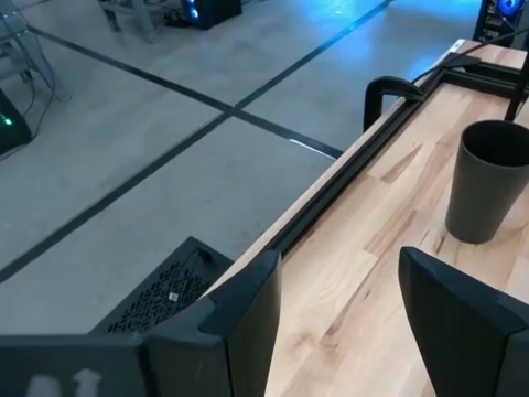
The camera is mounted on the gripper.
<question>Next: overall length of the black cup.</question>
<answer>~5.7 in</answer>
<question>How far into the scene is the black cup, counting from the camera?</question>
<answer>~15.4 in</answer>
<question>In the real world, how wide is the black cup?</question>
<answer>~2.7 in</answer>
